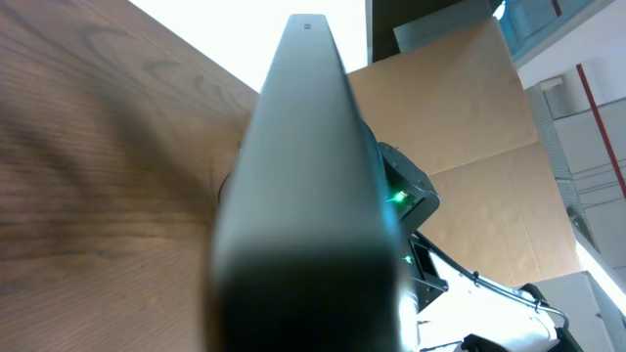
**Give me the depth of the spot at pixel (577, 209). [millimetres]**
About 3062 millimeters.

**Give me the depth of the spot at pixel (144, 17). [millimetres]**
About 502 millimeters.

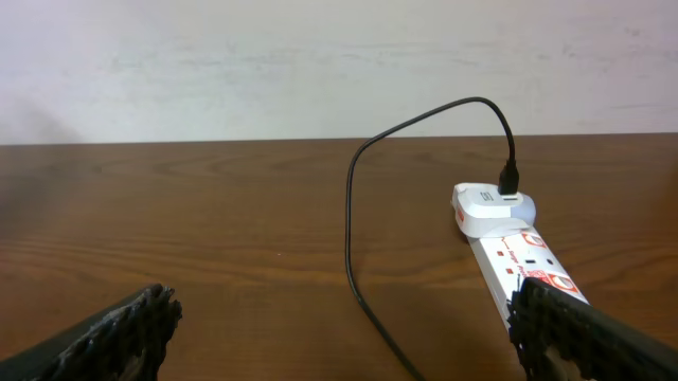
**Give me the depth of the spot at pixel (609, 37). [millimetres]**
About 503 millimeters.

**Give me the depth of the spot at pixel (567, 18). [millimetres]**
About 490 millimeters.

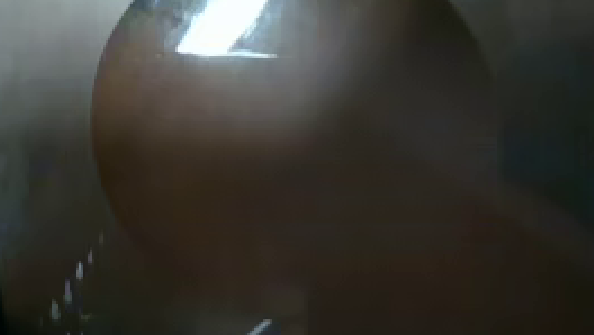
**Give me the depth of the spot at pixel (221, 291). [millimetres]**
About 97 millimeters.

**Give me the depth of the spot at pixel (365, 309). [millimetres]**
About 97 millimeters.

